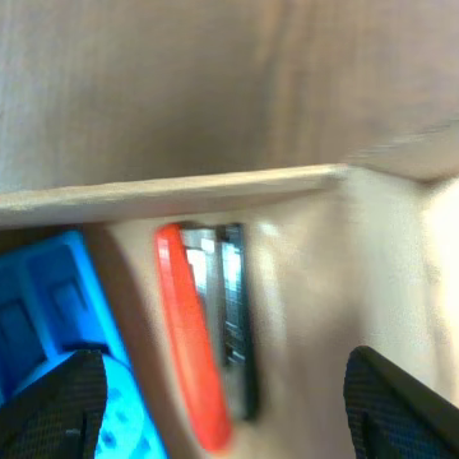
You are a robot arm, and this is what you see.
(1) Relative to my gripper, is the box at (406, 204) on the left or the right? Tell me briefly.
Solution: Looks like right.
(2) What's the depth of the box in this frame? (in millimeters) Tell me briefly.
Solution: Approximately 220 millimetres.
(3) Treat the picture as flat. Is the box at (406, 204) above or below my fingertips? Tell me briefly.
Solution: In the picture, the box at (406, 204) is above the fingertips.
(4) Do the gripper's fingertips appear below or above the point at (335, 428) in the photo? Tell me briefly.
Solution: In the photo, the gripper's fingertips are above the point at (335, 428).
